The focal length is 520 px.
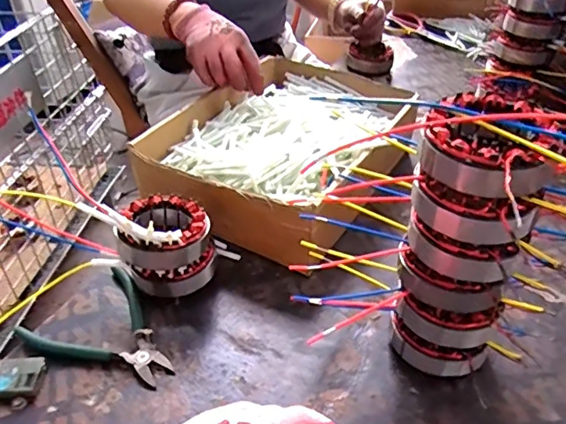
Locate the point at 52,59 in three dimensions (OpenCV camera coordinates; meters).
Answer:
(-0.517, -0.344, 1.170)

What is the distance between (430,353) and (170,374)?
22.5 cm

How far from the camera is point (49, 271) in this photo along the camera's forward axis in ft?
3.91

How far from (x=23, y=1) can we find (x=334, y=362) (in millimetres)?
1282

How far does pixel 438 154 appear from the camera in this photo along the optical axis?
327 millimetres

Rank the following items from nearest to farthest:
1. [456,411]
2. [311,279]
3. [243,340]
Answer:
[456,411]
[243,340]
[311,279]

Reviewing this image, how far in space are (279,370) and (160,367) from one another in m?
0.10

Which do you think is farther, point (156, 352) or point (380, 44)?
point (380, 44)

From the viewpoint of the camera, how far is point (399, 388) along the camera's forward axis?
17.44 inches

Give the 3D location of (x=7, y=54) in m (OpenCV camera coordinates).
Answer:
(-0.571, -0.327, 1.080)

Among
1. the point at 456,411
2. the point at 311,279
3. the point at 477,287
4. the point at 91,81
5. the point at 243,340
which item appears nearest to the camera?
the point at 477,287

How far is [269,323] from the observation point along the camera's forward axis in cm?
49.8

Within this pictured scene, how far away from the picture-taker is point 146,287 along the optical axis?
20.76 inches

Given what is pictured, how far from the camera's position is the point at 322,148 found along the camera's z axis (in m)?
0.58

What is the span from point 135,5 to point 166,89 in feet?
0.71

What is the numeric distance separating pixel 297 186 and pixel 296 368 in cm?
18.6

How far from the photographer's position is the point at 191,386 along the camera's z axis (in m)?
0.45

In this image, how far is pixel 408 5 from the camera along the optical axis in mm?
1187

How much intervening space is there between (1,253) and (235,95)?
30.51 inches

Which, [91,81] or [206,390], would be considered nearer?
[206,390]

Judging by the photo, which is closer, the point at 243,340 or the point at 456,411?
the point at 456,411

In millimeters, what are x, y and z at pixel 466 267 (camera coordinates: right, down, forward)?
(133, 40, 371)

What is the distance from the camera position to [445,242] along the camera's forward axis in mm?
363
